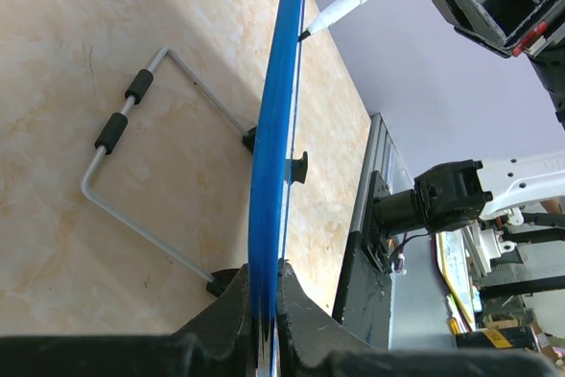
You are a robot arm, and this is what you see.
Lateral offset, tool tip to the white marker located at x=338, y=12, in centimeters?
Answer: Maybe 3.6 cm to the right.
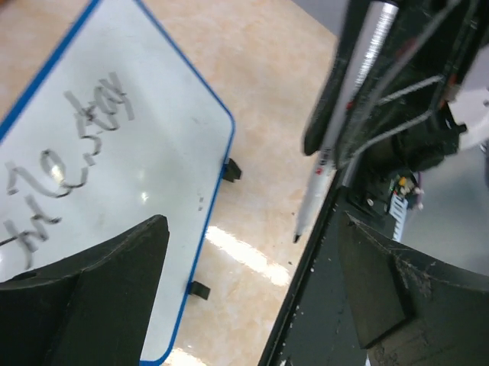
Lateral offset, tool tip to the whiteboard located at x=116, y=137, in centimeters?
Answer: Maybe 11.0 cm to the left.
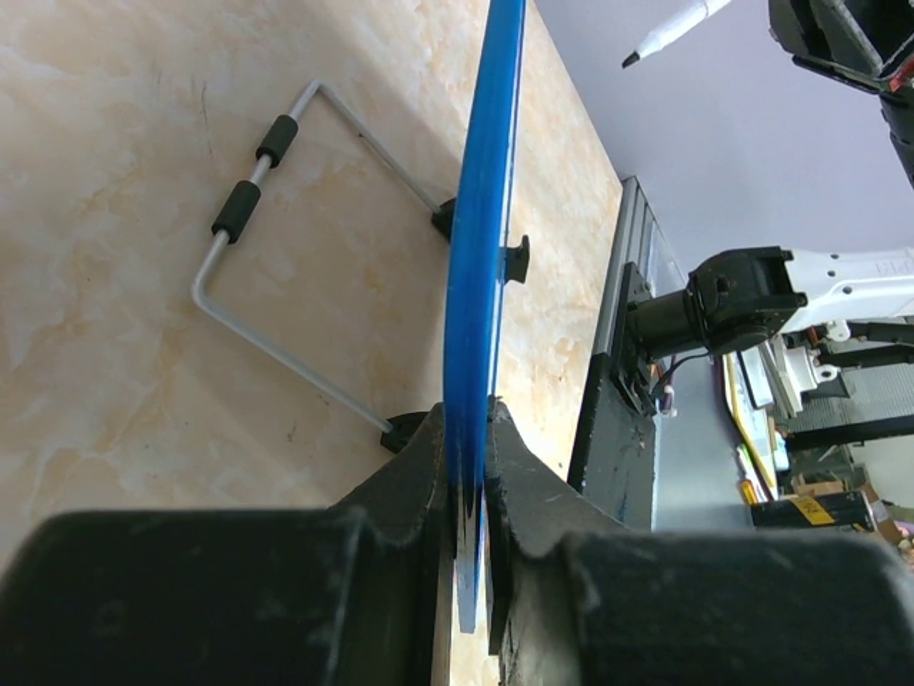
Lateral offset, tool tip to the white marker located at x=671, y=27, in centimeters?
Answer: Maybe 7.5 cm to the right.
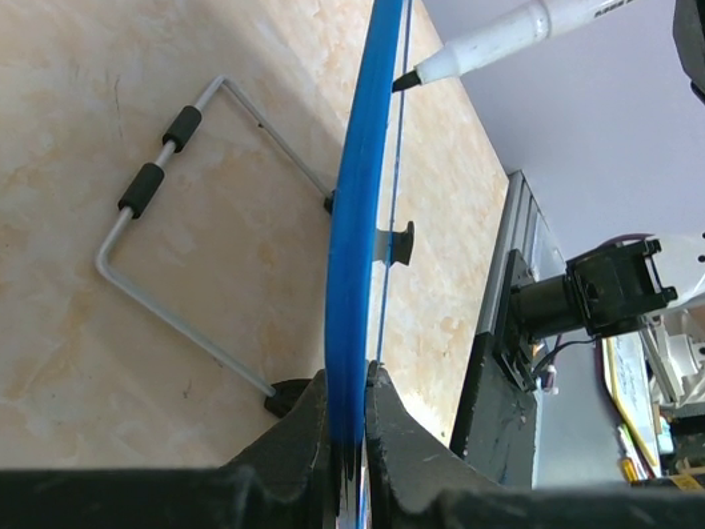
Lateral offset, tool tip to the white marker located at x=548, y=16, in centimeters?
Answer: Maybe 4.2 cm to the right.
